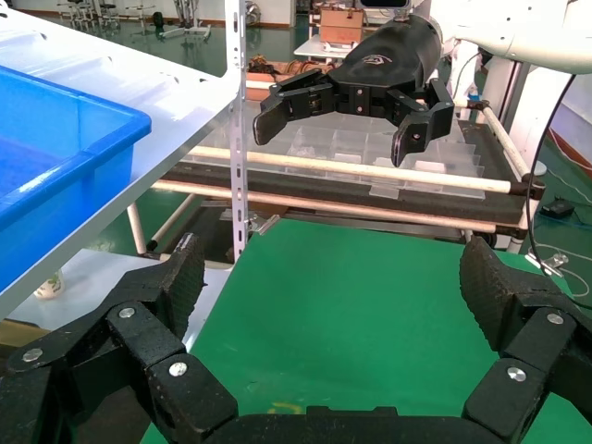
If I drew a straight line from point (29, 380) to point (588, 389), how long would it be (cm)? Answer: 13.0 centimeters
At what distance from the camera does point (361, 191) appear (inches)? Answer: 37.1 inches
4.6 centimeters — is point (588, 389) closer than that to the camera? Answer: No
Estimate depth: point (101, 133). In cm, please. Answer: 37.3 centimeters
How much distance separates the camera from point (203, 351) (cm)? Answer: 55.9 centimeters
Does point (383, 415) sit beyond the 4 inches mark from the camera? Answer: No
